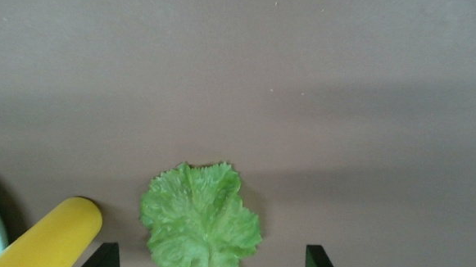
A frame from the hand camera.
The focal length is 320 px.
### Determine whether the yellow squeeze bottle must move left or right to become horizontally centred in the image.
right

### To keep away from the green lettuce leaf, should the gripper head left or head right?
right

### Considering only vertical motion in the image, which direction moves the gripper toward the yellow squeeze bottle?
down

